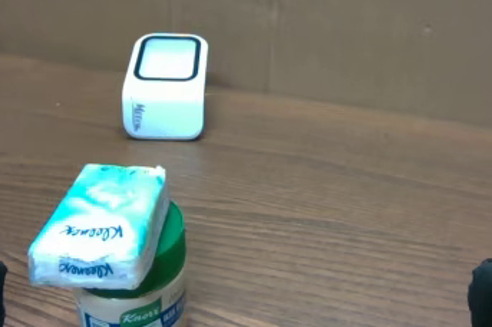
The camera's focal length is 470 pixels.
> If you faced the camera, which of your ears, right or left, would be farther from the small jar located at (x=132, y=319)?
Left.
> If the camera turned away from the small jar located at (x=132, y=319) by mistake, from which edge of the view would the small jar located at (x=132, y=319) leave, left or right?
Left.
